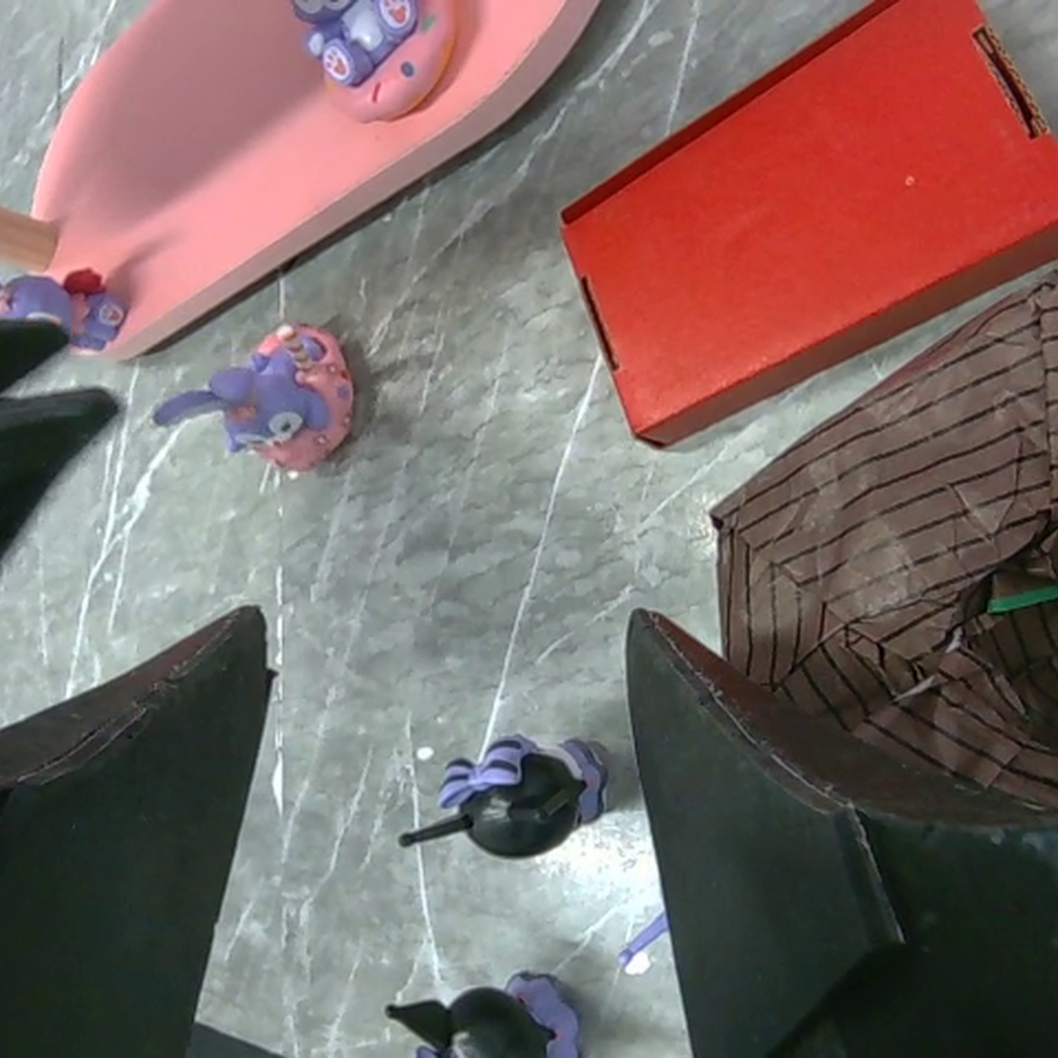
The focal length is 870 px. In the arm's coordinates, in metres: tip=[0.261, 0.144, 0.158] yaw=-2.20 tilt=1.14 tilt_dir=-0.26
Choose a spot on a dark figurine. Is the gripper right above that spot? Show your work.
Dark figurine: at (525, 799)
Going straight down, the gripper lands at: (763, 635)
Error right in the image ≈ -0.052 m
Error up in the image ≈ -0.048 m
Image right, in the arm's axes = (cos(yaw), sin(yaw)) = (cos(-2.20), sin(-2.20)) = (-0.589, -0.808)
Image up, in the arm's axes = (-sin(yaw), cos(yaw)) = (0.808, -0.589)
Move = error right * image right + error up * image up = -0.052 * (-0.589, -0.808) + (-0.048) * (0.808, -0.589) = (-0.008, 0.070) m
Goal = tip + move = (0.261, 0.144) + (-0.008, 0.070) = (0.253, 0.214) m
Length of the move = sqrt((-0.008)^2 + 0.070^2) = 0.070 m
Lined up (within 0.02 m)? 0.070 >= 0.02, so no
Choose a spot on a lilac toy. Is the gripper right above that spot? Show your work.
Lilac toy: at (73, 303)
Going straight down, the gripper lands at: (763, 635)
Error right in the image ≈ -0.314 m
Error up in the image ≈ 0.163 m
Image right, in the arm's axes = (cos(yaw), sin(yaw)) = (cos(-2.20), sin(-2.20)) = (-0.589, -0.808)
Image up, in the arm's axes = (-sin(yaw), cos(yaw)) = (0.808, -0.589)
Move = error right * image right + error up * image up = -0.314 * (-0.589, -0.808) + 0.163 * (0.808, -0.589) = (0.317, 0.158) m
Goal = tip + move = (0.261, 0.144) + (0.317, 0.158) = (0.578, 0.302) m
Length of the move = sqrt(0.317^2 + 0.158^2) = 0.354 m
Lined up (within 0.02 m)? 0.354 >= 0.02, so no
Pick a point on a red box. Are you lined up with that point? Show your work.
Red box: at (887, 177)
Going straight down, the gripper lands at: (763, 635)
Error right in the image ≈ 0.049 m
Error up in the image ≈ 0.121 m
Image right, in the arm's axes = (cos(yaw), sin(yaw)) = (cos(-2.20), sin(-2.20)) = (-0.589, -0.808)
Image up, in the arm's axes = (-sin(yaw), cos(yaw)) = (0.808, -0.589)
Move = error right * image right + error up * image up = 0.049 * (-0.589, -0.808) + 0.121 * (0.808, -0.589) = (0.069, -0.111) m
Goal = tip + move = (0.261, 0.144) + (0.069, -0.111) = (0.330, 0.033) m
Length of the move = sqrt(0.069^2 + (-0.111)^2) = 0.131 m
Lined up (within 0.02 m)? 0.131 >= 0.02, so no
